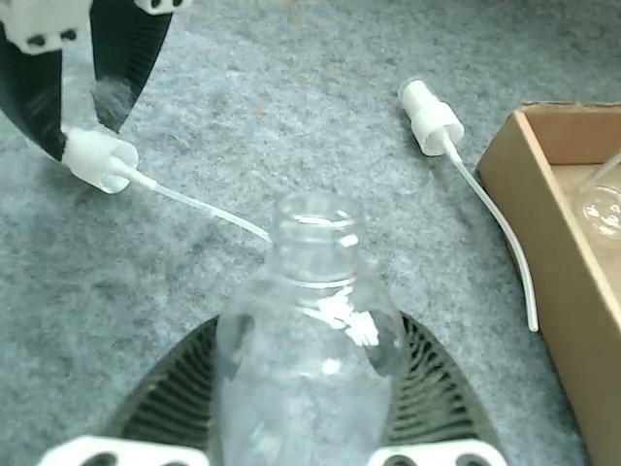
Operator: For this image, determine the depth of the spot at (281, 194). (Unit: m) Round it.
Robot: 0.21 m.
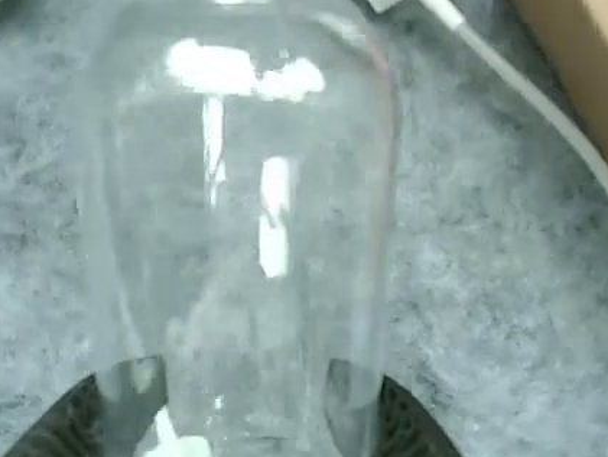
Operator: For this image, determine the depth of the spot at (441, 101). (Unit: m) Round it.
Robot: 0.18 m.
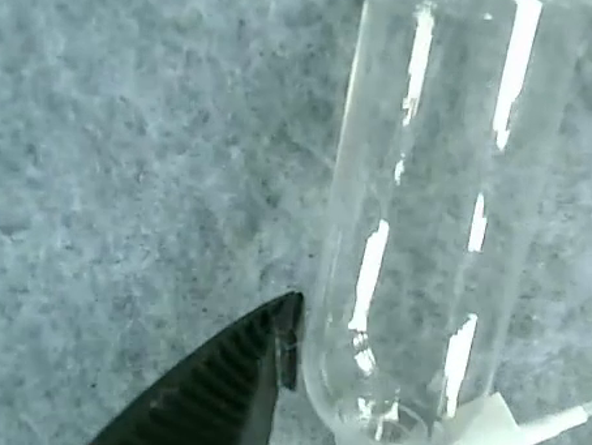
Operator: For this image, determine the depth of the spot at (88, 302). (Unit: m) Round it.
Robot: 0.15 m.
